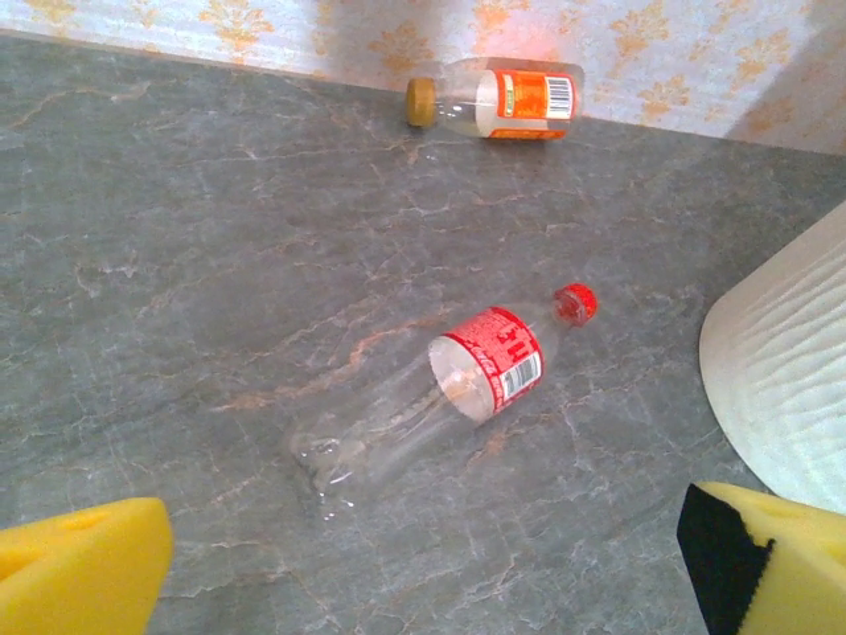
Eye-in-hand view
Suppose a haze effect is added that grows stronger toward the bottom of the picture; which of the orange label @ <530, 95> or the red label @ <500, 343> looks hazier?
The red label
If you crop this photo from the top edge downward, is the orange label @ <530, 95> the last of the two to be cut away, compared with the red label @ <500, 343>?
No
